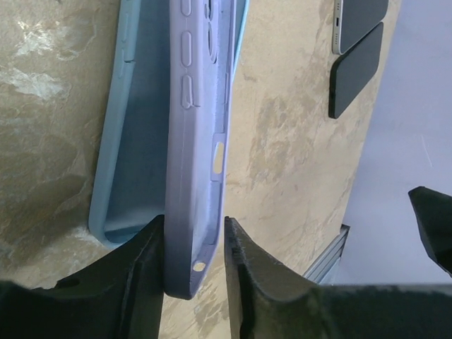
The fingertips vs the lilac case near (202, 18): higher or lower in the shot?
Lower

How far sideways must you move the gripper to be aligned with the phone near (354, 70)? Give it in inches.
right 7.1

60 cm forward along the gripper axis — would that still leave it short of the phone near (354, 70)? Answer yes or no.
No

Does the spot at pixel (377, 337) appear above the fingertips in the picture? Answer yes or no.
No

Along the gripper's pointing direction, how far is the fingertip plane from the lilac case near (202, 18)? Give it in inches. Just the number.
1.0

